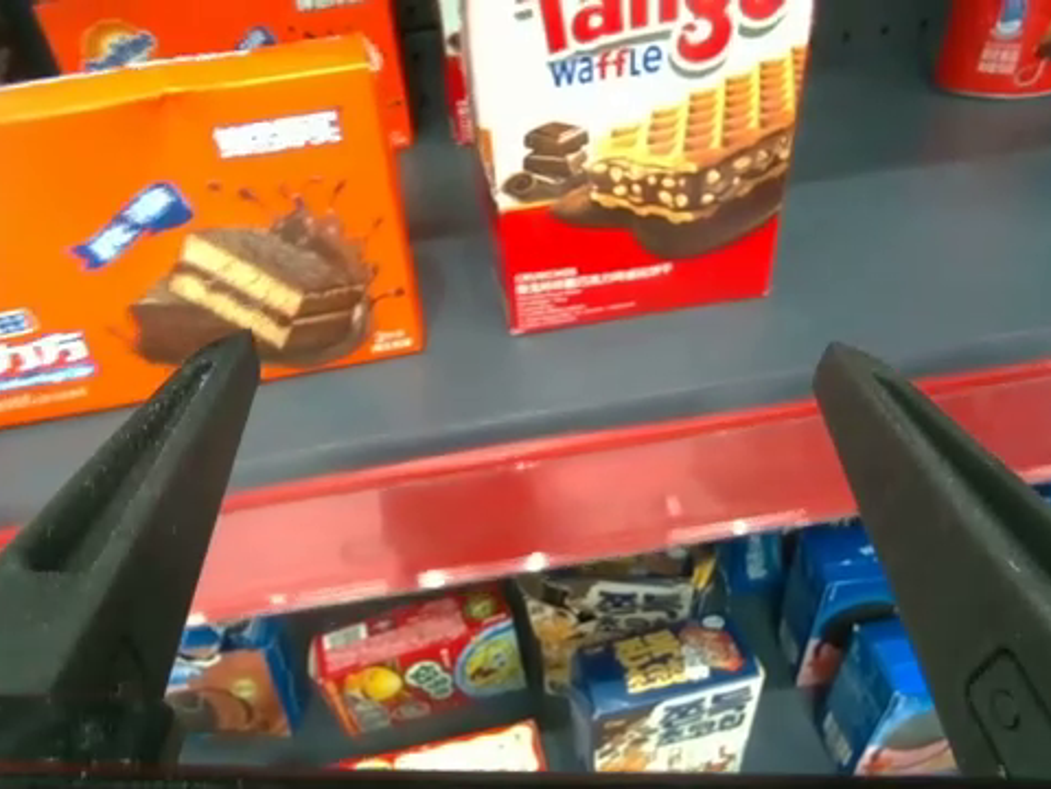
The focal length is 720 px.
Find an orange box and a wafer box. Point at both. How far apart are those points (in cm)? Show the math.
Orange box: at (108, 220), depth ≈ 20.7 cm
Wafer box: at (642, 152), depth ≈ 21.9 cm
Offset in the image plane ≈ 16.1 cm
Depth offset = 21.9 − 20.7 = 1.2 cm
Distance = √(offset in the image plane² + depth offset²) = √(16.1² + 1.2²) = 16.1 cm
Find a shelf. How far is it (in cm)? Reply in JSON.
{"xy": [502, 494], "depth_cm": 21.4}
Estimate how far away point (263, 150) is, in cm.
20.3
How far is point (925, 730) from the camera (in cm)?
44.4
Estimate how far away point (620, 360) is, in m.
0.239
